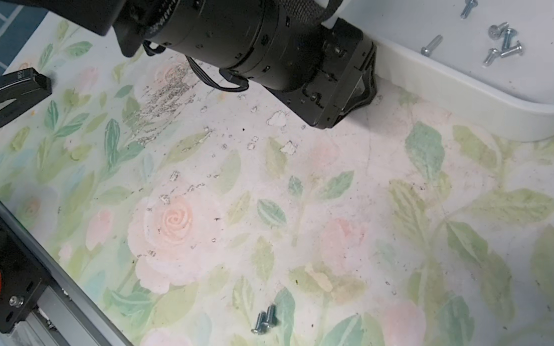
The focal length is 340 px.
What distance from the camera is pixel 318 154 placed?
32.5 cm

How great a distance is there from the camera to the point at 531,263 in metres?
0.23

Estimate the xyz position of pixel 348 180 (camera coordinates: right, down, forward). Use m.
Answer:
(0.066, 0.007, 0.304)

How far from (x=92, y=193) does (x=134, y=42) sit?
0.29m

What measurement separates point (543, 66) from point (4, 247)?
59.5 centimetres

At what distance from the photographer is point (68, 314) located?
367 mm

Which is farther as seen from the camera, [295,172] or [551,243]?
[295,172]

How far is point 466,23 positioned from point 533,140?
0.13m

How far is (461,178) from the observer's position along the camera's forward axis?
0.27m

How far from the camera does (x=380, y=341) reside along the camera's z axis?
24.8 centimetres

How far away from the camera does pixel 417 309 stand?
0.25 m

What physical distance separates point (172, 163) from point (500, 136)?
0.32 m

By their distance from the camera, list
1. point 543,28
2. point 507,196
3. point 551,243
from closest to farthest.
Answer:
point 551,243 < point 507,196 < point 543,28

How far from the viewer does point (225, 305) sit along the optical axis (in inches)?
12.02

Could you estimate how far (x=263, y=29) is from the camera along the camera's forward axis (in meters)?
0.20

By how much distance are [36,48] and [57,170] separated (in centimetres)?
24.3

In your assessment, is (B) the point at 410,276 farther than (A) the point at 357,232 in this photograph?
No

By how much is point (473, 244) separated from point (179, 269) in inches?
10.45

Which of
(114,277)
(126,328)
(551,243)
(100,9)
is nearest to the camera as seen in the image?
(100,9)

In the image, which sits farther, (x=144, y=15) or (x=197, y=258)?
(x=197, y=258)

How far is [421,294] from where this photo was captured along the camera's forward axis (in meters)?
0.25

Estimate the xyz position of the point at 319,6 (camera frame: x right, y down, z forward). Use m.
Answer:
(0.025, -0.086, 0.194)

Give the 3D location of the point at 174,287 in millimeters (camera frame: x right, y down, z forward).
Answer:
(-99, 106, 330)
